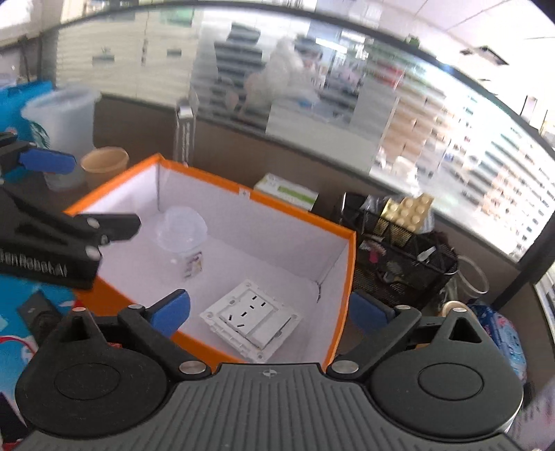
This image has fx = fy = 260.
- the spot at (309, 126) or the white wall socket plate at pixel (250, 319) farther away: spot at (309, 126)
- the green-white carton at pixel (286, 191) or the orange-rimmed box at pixel (350, 274) nearer camera: orange-rimmed box
- closer: the spot at (91, 91) or the spot at (470, 334): spot at (470, 334)
- camera proximity the spot at (385, 189) vs the spot at (394, 263): spot at (394, 263)
- the spot at (189, 202) z distance from camera (inches): 14.0
